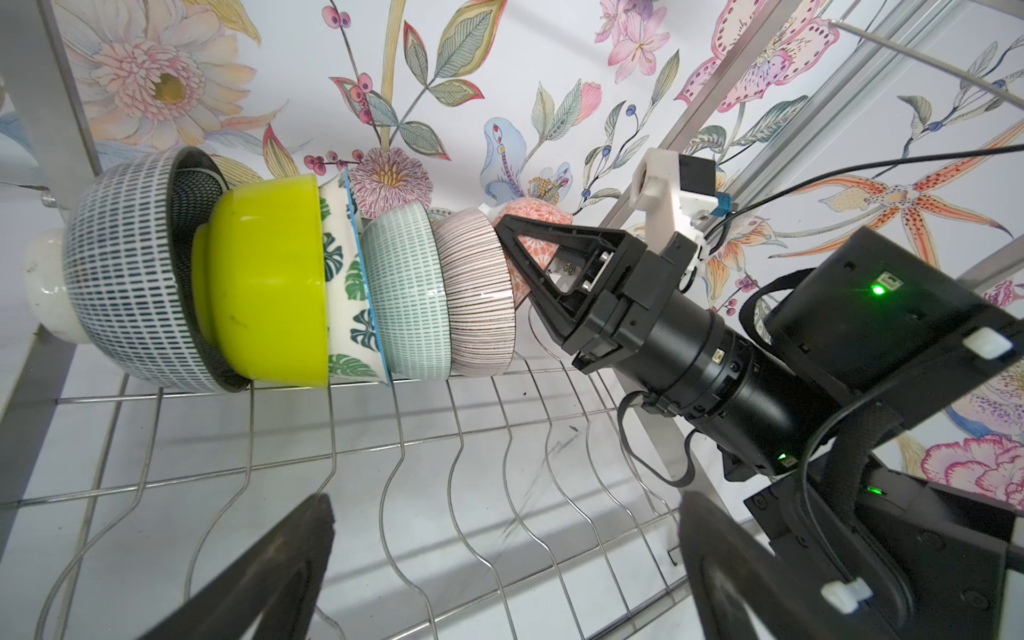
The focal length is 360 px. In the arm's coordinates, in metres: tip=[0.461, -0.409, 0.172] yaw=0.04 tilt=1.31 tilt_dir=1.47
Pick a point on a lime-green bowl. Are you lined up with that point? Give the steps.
Lime-green bowl: at (257, 247)
Where the gripper would land if lowered straight down: (371, 622)
Offset right in the image ≈ -0.100 m
Offset up in the image ≈ 0.100 m
Image right, in the arm's axes = (cos(yaw), sin(yaw)) = (cos(0.04), sin(0.04)) = (0.999, 0.040)
Image up, in the arm's axes = (-sin(yaw), cos(yaw)) = (-0.040, 0.999)
Move = offset right · image right + offset up · image up = -0.100 · (0.999, 0.040) + 0.100 · (-0.040, 0.999) = (-0.104, 0.096) m
Goal = tip + move = (0.461, -0.409) + (-0.104, 0.096) = (0.357, -0.313) m
Length of the move = √((-0.104)² + 0.096²) = 0.142 m
Lined up (within 0.02 m)? 0.142 ≥ 0.02, so no
